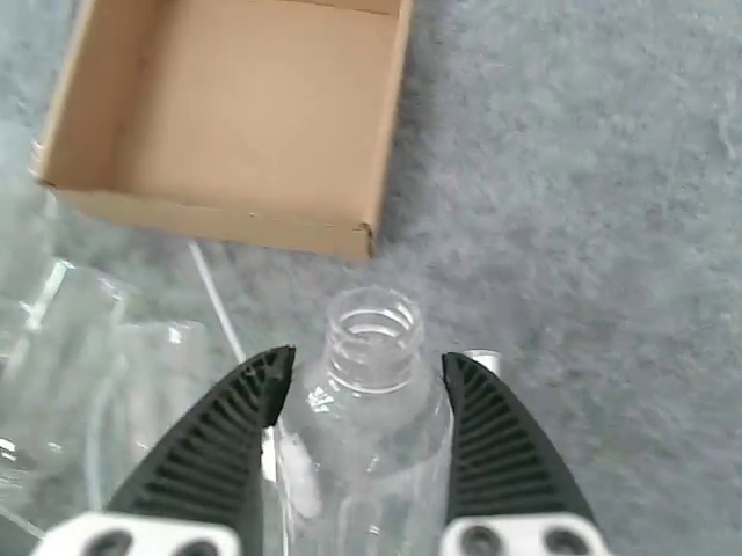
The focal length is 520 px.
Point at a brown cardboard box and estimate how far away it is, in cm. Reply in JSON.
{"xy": [210, 118], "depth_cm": 31.4}
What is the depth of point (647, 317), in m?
0.291
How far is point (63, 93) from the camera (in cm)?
24.7
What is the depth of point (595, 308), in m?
0.290
